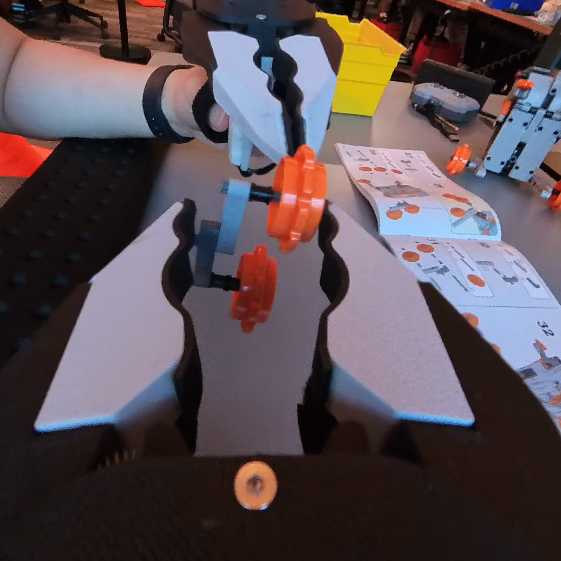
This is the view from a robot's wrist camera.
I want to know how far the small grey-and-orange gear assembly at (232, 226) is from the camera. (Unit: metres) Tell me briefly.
The small grey-and-orange gear assembly at (232, 226) appears at a camera distance of 0.137 metres.

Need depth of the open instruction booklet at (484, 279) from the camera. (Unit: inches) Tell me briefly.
The open instruction booklet at (484, 279) sits 12.1 inches from the camera.

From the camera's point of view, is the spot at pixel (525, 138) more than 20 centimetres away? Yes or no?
Yes

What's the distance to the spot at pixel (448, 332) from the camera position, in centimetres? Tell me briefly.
The spot at pixel (448, 332) sits 8.2 centimetres from the camera.

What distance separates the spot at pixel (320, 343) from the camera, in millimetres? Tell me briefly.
The spot at pixel (320, 343) sits 79 millimetres from the camera.

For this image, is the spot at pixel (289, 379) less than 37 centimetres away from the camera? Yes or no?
Yes

